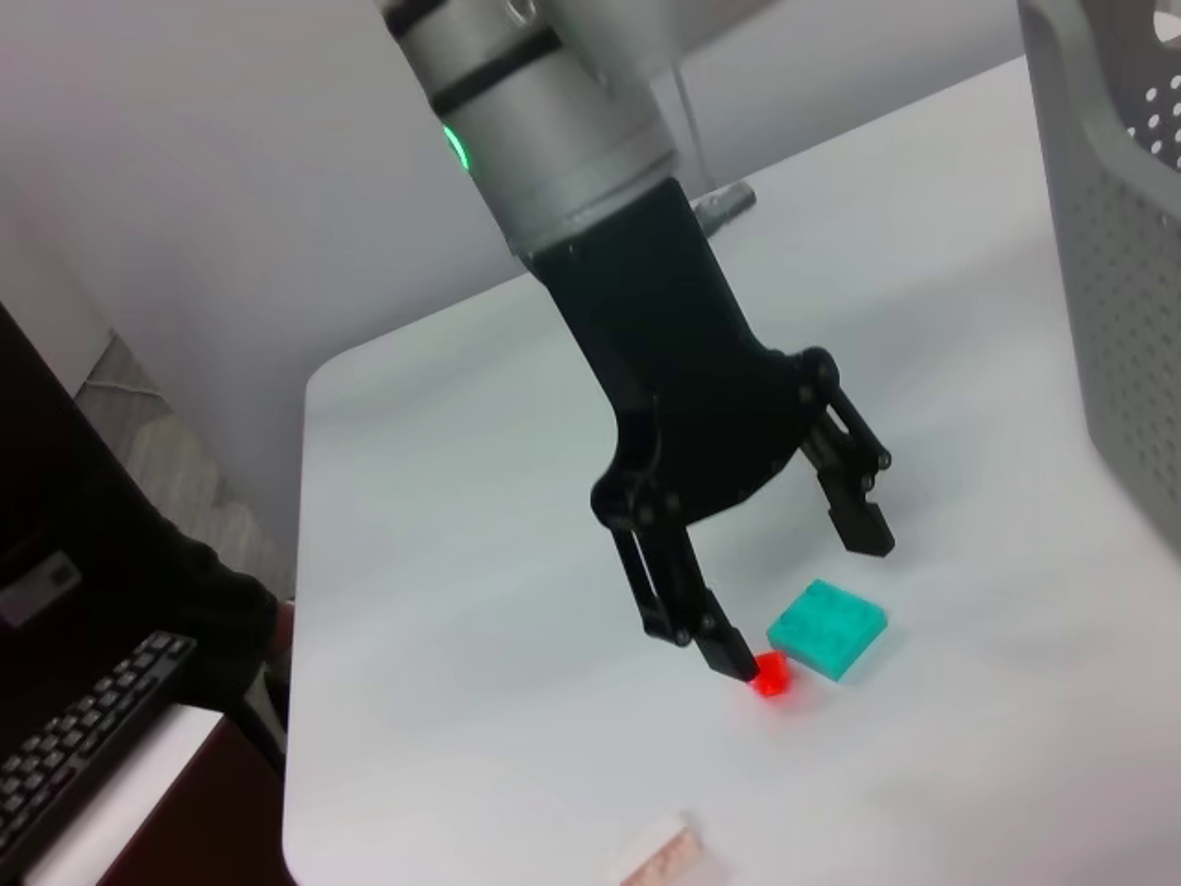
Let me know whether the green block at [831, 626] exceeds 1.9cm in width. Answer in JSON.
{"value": true}
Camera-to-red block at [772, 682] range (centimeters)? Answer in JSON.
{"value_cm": 40.2}
